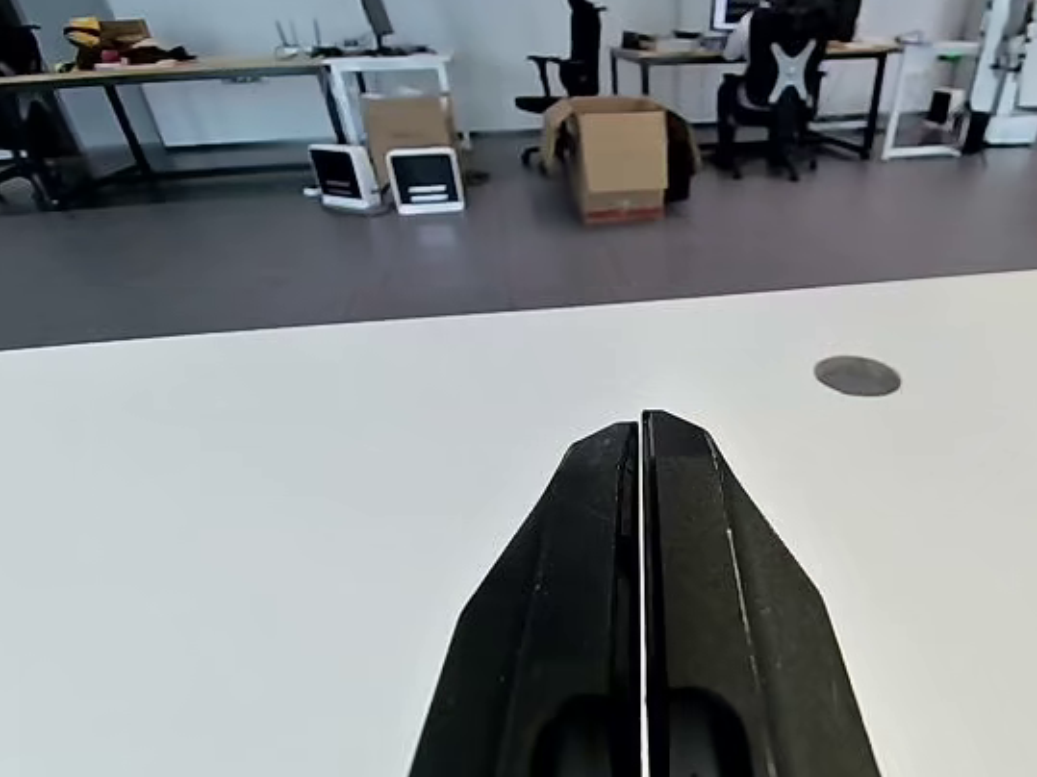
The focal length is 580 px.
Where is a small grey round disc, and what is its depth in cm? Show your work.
Position in the image: (855, 377)
Endpoints: (814, 376), (899, 376)
Apparent span = 899 − 814 = 85 px
Actual span ≈ 5.5 cm
Distance from the camera = focal length × actual span / apparent span = 580 × 5.5 / 85 = 37.5 cm
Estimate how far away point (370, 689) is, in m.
0.22
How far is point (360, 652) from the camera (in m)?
0.23
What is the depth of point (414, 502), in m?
0.30
